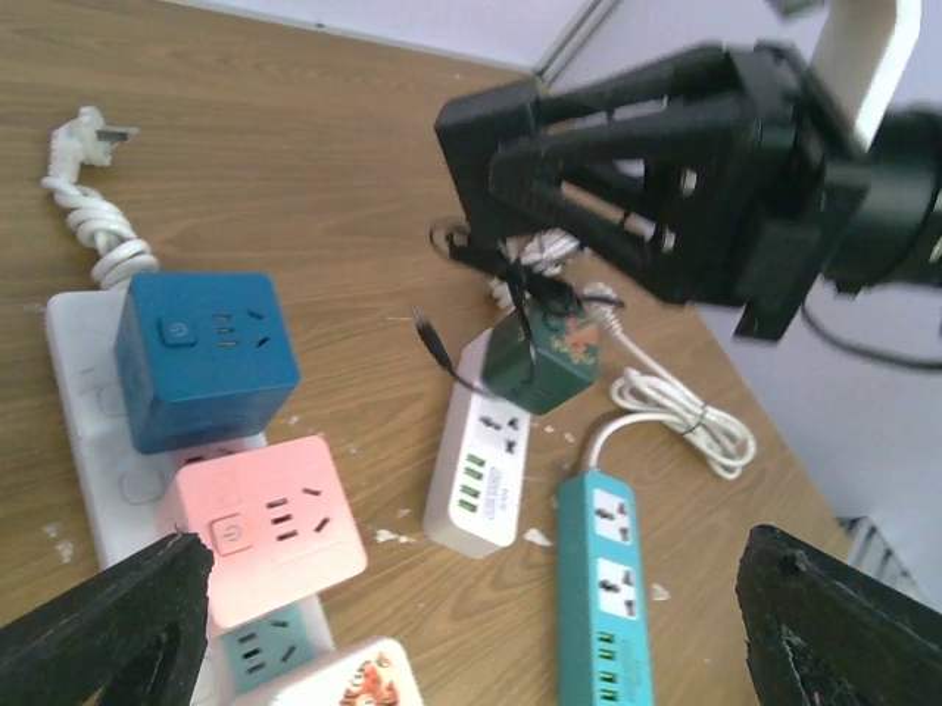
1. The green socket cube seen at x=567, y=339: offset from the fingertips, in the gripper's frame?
Right by 2.5in / down by 3.0in / forward by 10.7in.
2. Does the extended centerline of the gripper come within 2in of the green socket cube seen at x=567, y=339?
No.
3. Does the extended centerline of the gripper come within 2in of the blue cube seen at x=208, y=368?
No.
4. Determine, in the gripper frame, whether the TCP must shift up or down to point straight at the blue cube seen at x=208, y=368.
Down.
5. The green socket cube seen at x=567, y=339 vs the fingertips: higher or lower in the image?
Higher.
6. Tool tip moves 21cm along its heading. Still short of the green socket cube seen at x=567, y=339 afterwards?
Yes.
